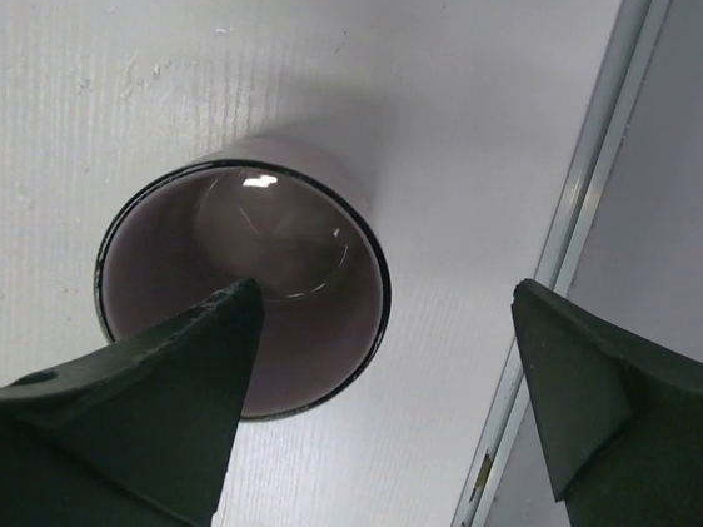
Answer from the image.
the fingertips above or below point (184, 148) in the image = Below.
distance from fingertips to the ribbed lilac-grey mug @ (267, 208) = 96 mm.
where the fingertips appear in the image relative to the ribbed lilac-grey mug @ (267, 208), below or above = Below.
